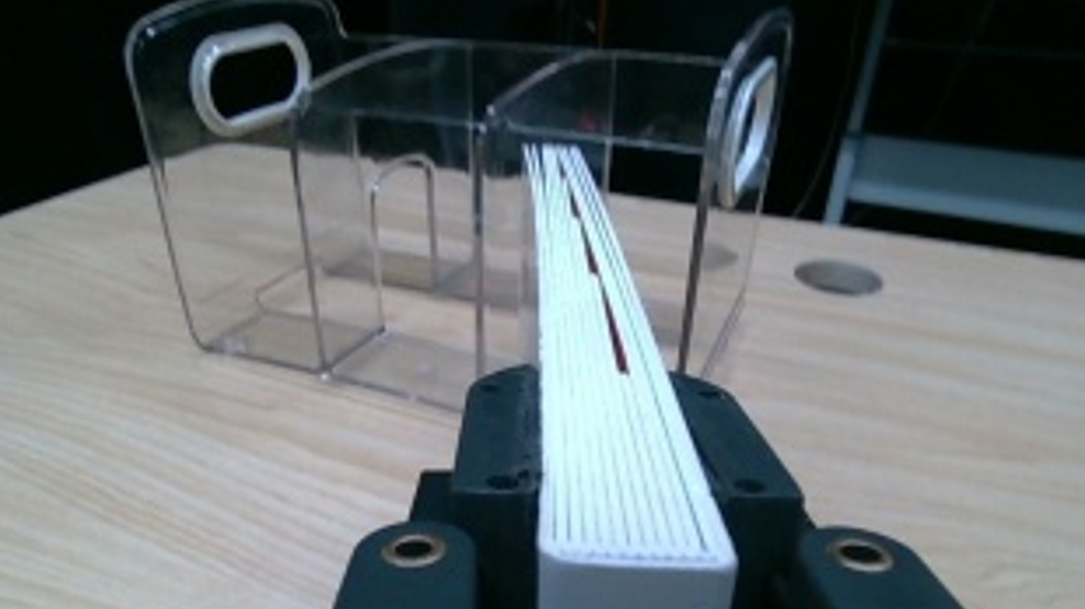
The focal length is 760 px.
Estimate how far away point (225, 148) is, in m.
0.356
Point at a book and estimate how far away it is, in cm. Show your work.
Position in the image: (614, 446)
Edge pixels: (542, 487), (710, 484)
Span in the image = √((710 - 542)² + (487 - 484)²) = 168 px
Physical span ≈ 1.7 cm
Distance = focal length × physical span / span in the image = 760 × 1.7 / 168 = 7.7 cm
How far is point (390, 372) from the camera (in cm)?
34.6
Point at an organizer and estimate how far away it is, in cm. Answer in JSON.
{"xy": [369, 253], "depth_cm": 34.9}
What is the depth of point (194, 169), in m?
0.343
